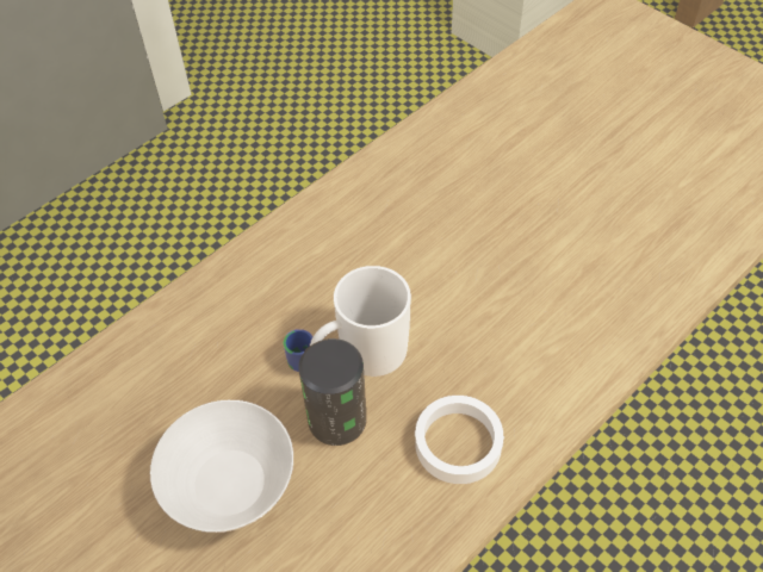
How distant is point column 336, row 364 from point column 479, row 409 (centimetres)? 18 centimetres.
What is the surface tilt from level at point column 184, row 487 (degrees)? 46 degrees.
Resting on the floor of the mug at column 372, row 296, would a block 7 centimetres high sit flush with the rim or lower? Yes.
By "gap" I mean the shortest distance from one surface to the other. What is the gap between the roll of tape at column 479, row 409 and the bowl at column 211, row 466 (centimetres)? 13 centimetres.
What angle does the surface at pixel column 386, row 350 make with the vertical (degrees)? 2 degrees.
